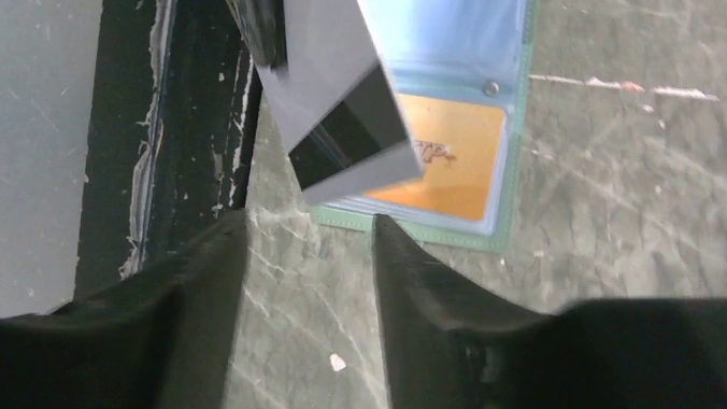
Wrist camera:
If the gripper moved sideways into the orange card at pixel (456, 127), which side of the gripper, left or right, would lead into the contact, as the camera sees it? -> Right
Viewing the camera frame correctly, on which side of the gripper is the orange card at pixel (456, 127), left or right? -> Right
